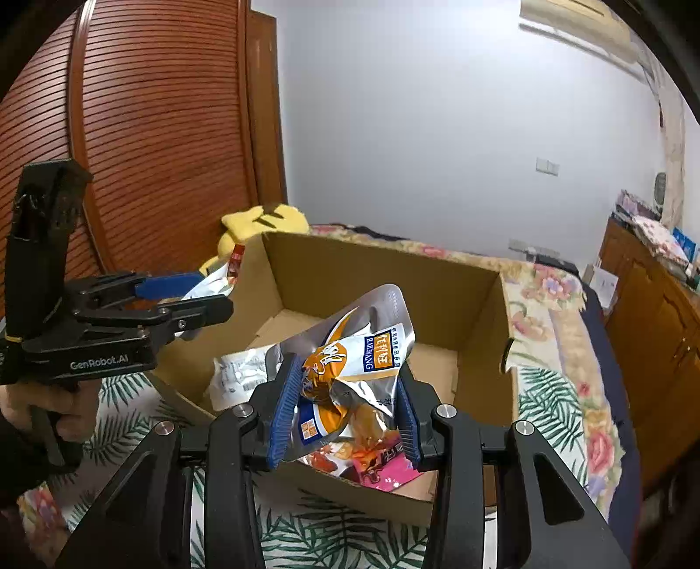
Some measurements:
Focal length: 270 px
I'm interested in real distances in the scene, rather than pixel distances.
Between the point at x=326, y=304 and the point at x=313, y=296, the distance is 21 millimeters.
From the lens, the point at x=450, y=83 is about 1233 millimeters away.
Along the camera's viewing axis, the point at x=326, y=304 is 370 millimeters out.
